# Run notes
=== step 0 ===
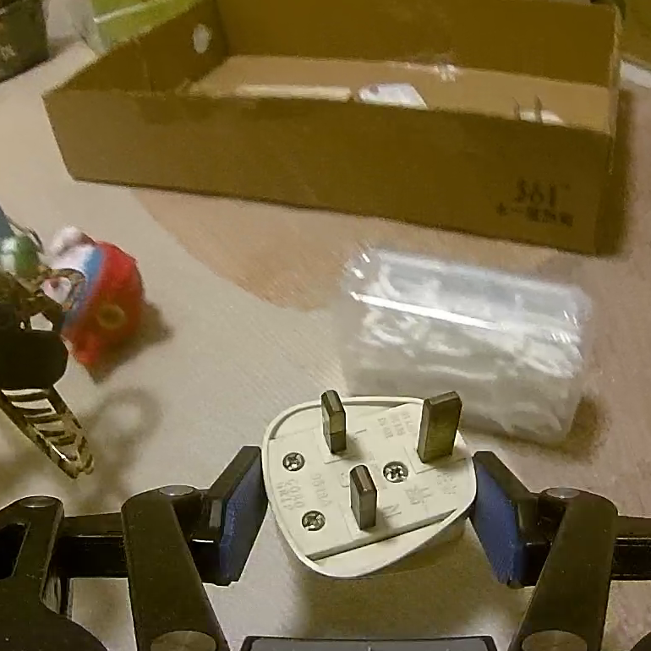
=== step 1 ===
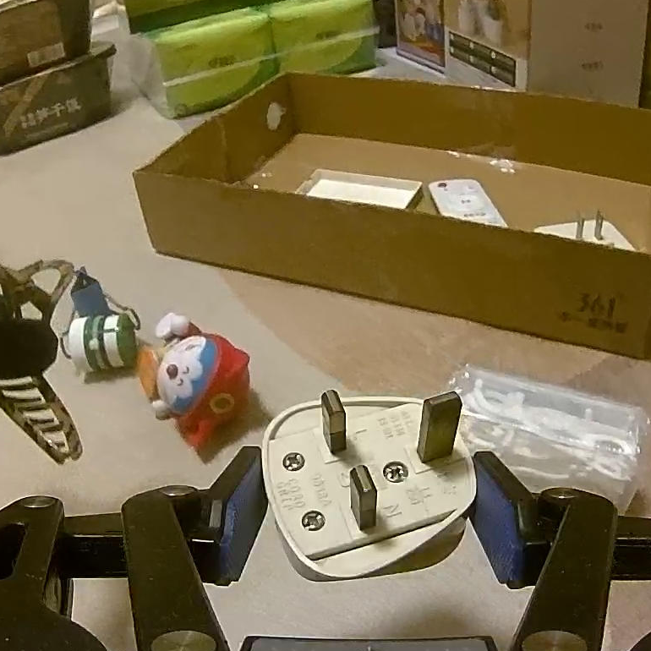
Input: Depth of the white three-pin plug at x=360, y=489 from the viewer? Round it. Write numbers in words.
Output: twelve centimetres
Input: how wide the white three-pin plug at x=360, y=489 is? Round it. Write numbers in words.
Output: four centimetres
